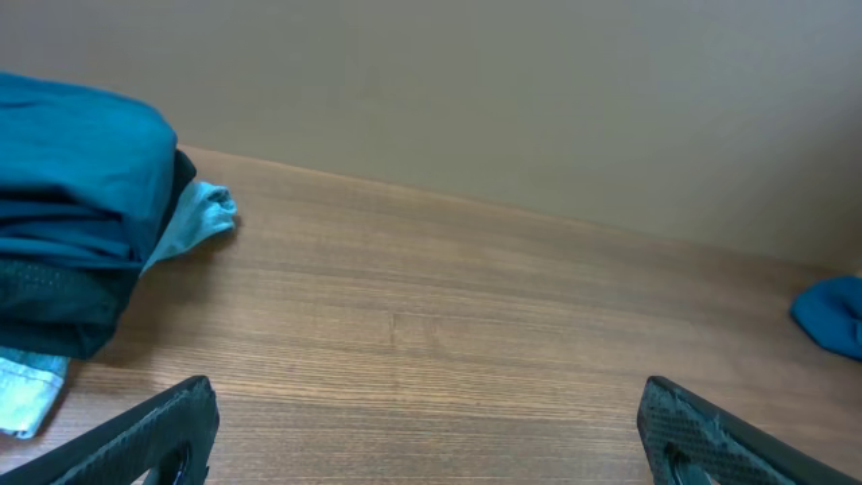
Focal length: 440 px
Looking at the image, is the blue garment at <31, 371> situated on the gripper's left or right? Left.
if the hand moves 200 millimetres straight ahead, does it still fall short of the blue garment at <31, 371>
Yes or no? No.
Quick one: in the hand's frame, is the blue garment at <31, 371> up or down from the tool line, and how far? Down by 97 millimetres.
